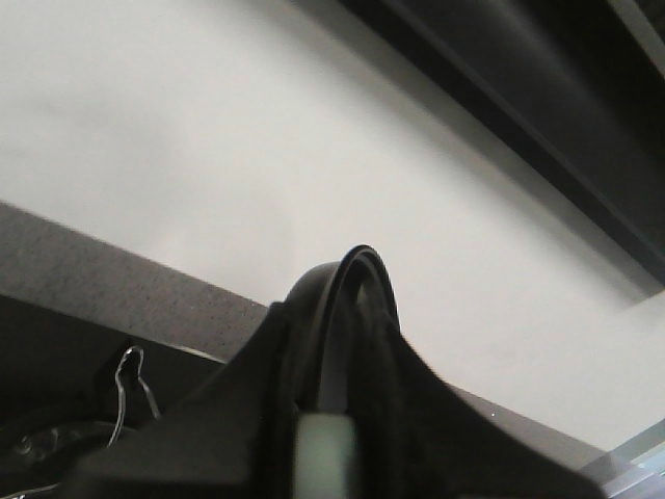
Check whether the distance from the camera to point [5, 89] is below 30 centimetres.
no

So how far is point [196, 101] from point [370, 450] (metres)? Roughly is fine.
0.37 metres

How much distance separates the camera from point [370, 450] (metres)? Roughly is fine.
0.09 metres

